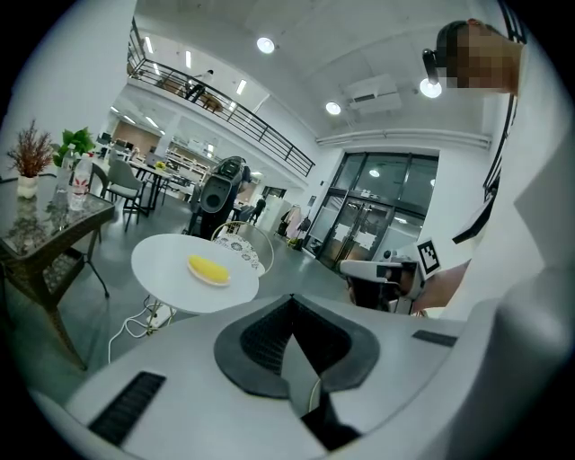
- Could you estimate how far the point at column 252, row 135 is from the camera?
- It's roughly 4.20 m from the lens.
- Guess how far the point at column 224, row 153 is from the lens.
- The depth is 4.49 m.
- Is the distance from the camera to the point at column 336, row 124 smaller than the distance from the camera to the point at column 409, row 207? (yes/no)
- No.
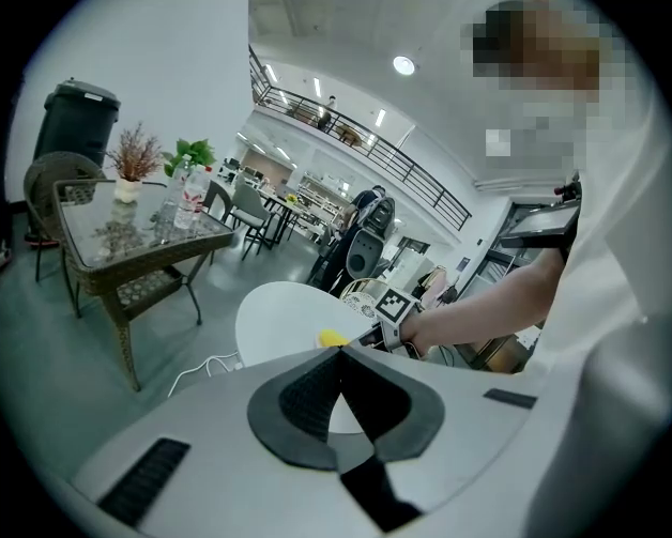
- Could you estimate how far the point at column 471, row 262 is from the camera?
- It's roughly 3.82 m from the lens.
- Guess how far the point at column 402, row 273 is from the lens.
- The depth is 5.18 m.
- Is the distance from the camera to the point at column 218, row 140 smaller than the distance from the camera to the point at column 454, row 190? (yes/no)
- Yes.
